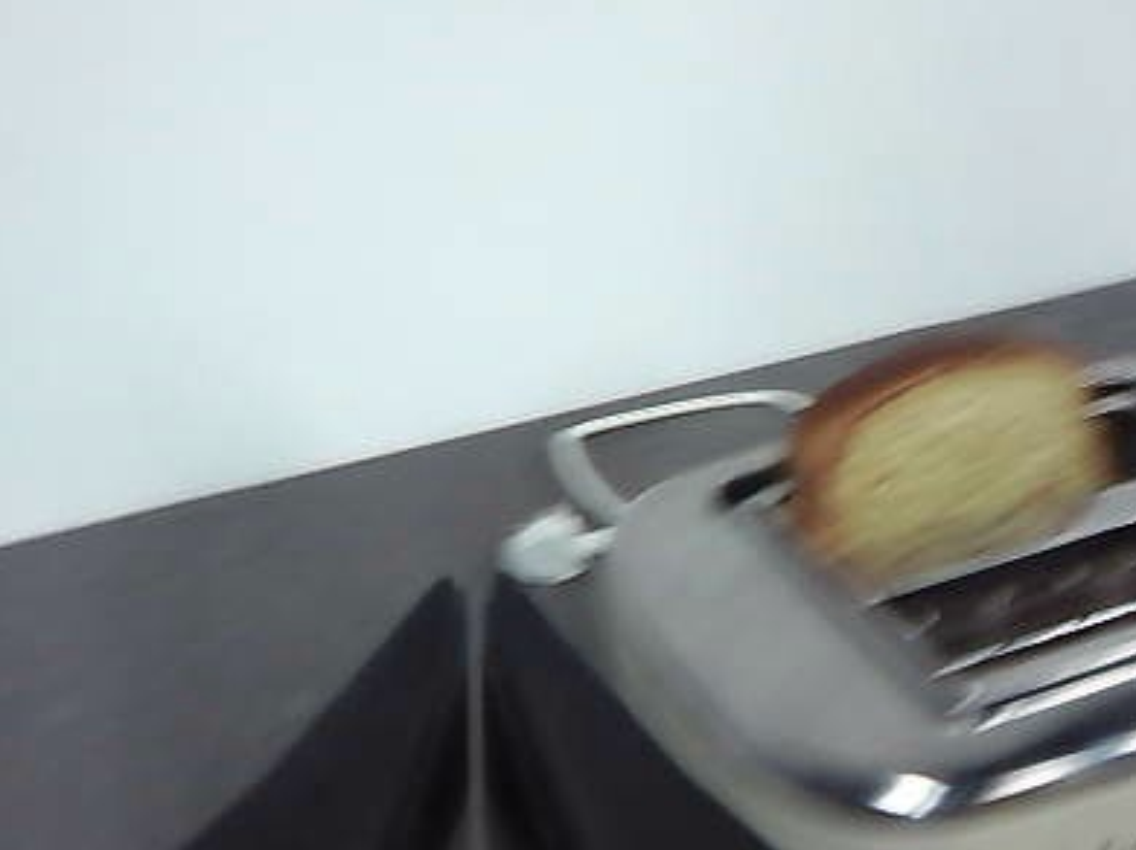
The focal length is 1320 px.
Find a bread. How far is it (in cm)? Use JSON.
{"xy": [956, 452], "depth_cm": 39.2}
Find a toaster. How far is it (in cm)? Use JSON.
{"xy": [1085, 752], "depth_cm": 30.7}
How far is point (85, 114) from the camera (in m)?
0.69
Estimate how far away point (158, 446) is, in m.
0.77
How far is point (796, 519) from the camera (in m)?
0.39
